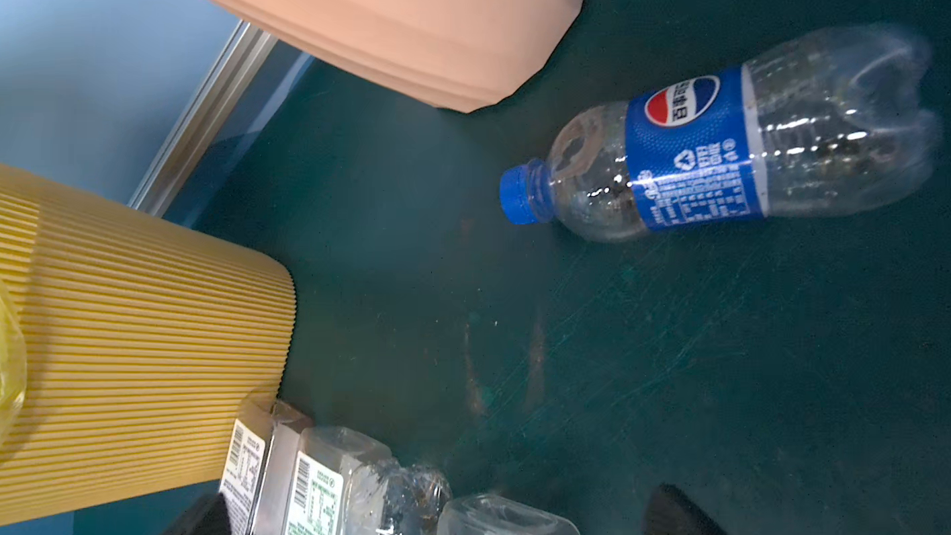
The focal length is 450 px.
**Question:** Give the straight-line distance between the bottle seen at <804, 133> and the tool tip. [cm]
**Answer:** roughly 16.6 cm

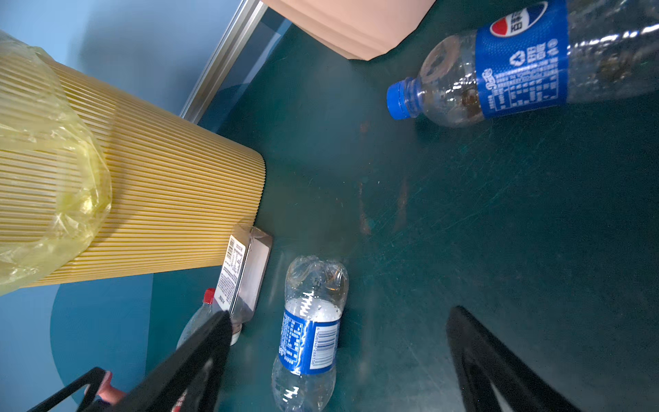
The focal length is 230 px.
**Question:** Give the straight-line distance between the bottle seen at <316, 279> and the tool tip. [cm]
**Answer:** roughly 13.0 cm

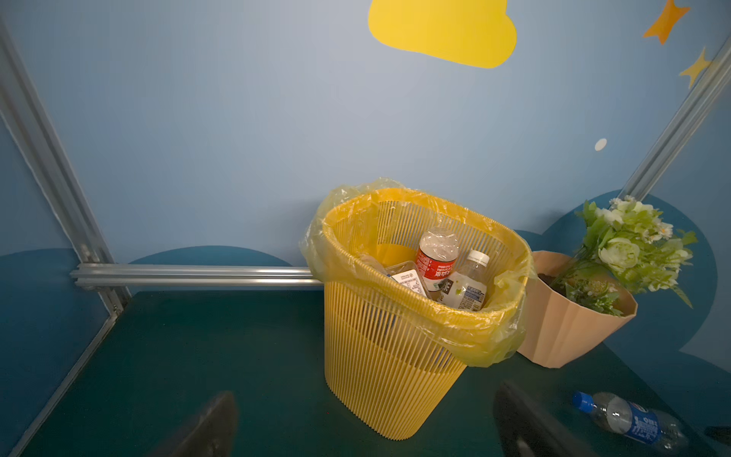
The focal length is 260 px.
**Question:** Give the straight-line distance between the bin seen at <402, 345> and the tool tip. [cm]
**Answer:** roughly 19.9 cm

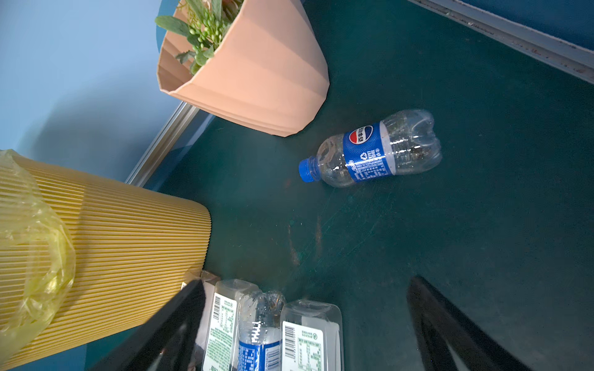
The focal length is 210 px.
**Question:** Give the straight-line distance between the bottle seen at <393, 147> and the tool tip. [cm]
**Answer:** roughly 15.8 cm

